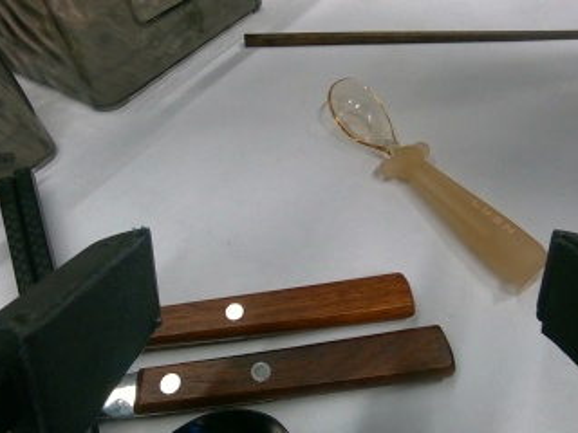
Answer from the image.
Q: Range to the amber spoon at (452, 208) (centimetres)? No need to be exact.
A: Maybe 16 cm.
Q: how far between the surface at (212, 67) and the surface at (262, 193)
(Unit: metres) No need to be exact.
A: About 0.11 m apart.
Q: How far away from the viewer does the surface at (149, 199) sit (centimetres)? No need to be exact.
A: Maybe 17 cm.
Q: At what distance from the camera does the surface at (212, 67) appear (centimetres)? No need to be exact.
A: 24 cm, roughly.
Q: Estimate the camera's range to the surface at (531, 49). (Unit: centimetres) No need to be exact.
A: It's 26 cm away.
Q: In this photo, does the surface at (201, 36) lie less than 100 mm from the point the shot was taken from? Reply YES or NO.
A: NO.
